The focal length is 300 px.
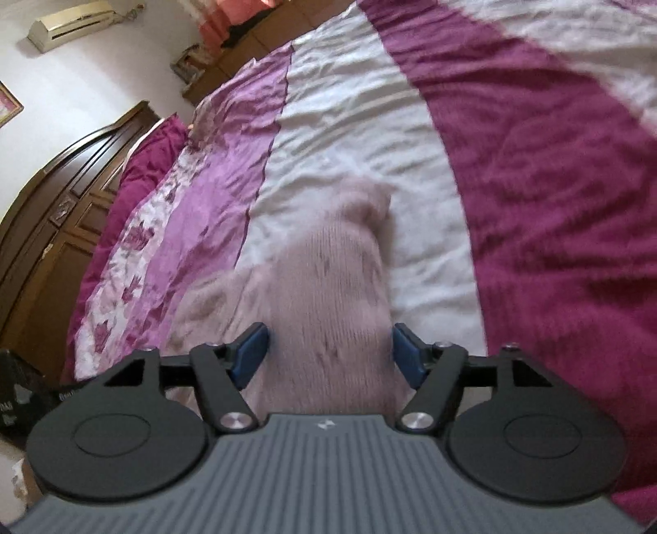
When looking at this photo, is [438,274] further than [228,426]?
Yes

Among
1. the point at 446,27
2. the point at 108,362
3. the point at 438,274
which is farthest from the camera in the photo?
the point at 108,362

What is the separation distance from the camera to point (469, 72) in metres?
0.289

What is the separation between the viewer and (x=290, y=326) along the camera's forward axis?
14.7 centimetres

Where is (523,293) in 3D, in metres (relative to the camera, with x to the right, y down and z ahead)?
(0.114, 0.022, 0.153)

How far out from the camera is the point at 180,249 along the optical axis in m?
0.616

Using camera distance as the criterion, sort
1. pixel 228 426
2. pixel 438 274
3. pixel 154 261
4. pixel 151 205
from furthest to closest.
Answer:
pixel 151 205 > pixel 154 261 > pixel 438 274 > pixel 228 426

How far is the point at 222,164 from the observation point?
761 mm

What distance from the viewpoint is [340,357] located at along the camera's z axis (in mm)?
132

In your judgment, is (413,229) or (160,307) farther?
(160,307)

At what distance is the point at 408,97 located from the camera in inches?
13.66

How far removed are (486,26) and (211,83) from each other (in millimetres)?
2333

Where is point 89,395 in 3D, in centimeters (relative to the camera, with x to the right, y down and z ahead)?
(-5.8, 3.4, 5.2)

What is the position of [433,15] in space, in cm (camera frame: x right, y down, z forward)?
(22.8, -52.6, 48.7)

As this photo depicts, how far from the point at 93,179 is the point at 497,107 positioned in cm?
173.9

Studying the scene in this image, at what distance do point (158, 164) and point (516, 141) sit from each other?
1282 millimetres

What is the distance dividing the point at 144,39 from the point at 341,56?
2.566 metres

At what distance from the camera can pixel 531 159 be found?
7.73 inches

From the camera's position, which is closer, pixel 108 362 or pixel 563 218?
pixel 563 218

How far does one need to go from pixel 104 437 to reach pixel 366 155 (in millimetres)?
350

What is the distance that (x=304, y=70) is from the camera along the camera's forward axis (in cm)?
71.6

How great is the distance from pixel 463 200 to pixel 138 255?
89.4 centimetres

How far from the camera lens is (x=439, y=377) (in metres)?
0.074
